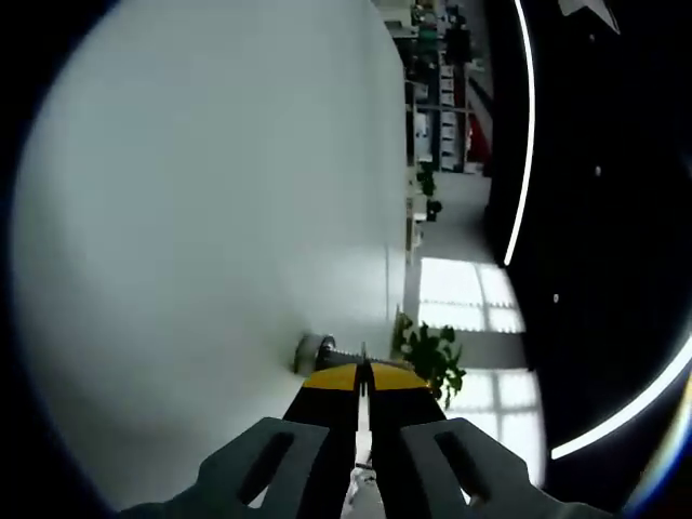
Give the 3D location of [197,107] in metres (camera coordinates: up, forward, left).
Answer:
(0.053, 0.048, 0.055)

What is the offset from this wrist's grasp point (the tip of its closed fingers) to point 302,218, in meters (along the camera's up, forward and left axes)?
(0.077, 0.010, 0.033)

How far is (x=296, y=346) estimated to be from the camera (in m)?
0.137

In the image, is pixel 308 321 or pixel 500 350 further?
pixel 500 350

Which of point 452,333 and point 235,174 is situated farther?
point 452,333

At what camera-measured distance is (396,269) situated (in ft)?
2.580

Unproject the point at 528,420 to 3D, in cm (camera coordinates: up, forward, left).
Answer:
(-189.2, 170.0, -201.8)

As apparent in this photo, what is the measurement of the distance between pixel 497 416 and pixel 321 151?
3.023 meters

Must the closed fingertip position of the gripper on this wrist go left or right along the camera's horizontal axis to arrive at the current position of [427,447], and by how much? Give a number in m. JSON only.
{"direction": "right", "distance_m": 0.021}

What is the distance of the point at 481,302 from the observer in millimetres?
3396

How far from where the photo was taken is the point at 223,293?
0.077 metres

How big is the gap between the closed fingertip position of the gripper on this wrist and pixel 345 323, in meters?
0.117

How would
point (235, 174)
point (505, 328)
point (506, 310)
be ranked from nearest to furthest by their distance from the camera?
point (235, 174) → point (505, 328) → point (506, 310)

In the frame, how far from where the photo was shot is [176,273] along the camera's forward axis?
5.5cm

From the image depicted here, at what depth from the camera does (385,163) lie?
0.396 meters

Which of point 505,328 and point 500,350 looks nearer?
point 500,350

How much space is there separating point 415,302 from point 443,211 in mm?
2682

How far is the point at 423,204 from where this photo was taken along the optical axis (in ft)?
9.836

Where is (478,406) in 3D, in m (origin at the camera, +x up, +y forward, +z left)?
(-1.675, 2.047, -1.379)

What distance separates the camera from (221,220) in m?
0.073

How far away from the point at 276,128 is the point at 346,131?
0.365ft

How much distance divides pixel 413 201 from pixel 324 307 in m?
3.034

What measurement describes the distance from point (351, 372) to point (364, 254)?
20.9cm

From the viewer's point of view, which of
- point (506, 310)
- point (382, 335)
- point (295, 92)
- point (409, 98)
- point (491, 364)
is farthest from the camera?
point (409, 98)

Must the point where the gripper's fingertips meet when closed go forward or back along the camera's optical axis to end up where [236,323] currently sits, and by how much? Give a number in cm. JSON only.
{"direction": "back", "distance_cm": 4.0}

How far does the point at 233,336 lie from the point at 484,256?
5.059 metres

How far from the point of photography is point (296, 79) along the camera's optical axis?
0.098 meters
